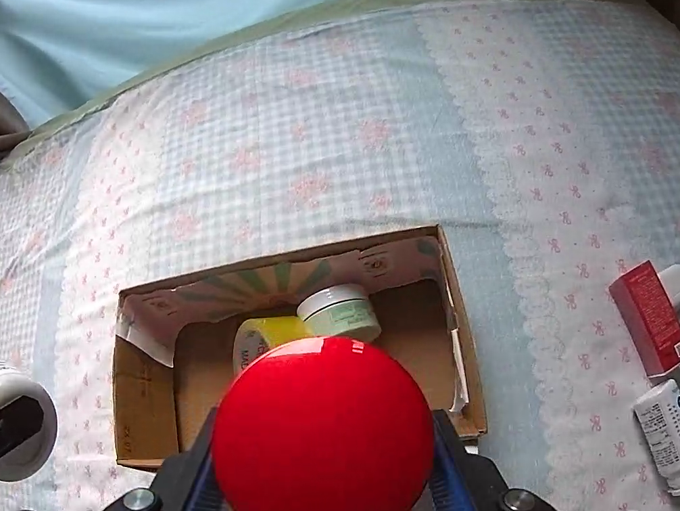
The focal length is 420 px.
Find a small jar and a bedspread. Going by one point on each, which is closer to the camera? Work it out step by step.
Small jar: pixel (341, 310), depth: about 35.2 cm
Bedspread: pixel (570, 143), depth: about 39.8 cm
Depths: 35.2 < 39.8
Closer to the camera: small jar
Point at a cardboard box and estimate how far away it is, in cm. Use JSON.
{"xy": [176, 325], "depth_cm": 44.3}
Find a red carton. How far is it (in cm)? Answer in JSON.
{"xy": [637, 292], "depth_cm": 30.7}
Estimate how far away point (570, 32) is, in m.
0.44
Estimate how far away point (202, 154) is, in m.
0.54
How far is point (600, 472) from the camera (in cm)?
30.4
